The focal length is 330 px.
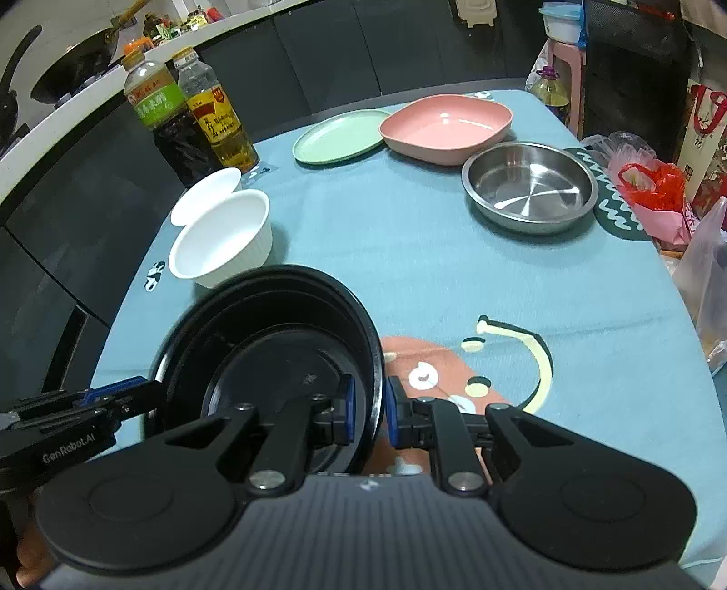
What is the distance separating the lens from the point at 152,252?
409mm

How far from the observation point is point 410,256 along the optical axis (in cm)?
26.8

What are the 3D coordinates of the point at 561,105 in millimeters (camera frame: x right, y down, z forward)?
(711, -713, 924)

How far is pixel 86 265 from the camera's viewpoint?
0.399 metres

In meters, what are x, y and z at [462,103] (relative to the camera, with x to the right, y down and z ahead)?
(0.123, -0.252, 0.365)

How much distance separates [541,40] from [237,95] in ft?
4.713

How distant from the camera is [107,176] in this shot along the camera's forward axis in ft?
1.436

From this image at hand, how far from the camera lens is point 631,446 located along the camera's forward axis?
0.137m

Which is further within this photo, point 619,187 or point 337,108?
point 337,108

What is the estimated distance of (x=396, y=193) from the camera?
321 millimetres

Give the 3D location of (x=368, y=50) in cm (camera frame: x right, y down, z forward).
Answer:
(1.4, -121.4, 130.9)

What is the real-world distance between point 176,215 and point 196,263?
10.3 centimetres

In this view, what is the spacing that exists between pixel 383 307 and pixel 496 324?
0.082 metres

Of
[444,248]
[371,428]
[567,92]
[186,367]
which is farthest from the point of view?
[567,92]

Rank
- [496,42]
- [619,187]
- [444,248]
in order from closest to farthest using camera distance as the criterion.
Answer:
[444,248] < [619,187] < [496,42]

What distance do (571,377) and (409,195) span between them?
21.9cm

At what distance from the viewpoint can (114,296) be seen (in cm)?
45.6

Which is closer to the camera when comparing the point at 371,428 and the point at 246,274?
the point at 371,428

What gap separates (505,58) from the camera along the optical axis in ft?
4.106

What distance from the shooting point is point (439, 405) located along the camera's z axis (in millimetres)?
97

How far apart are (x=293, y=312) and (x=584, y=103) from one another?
1.264 metres

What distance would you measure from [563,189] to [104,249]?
64.7 centimetres

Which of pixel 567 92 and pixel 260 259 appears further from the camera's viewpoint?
pixel 567 92
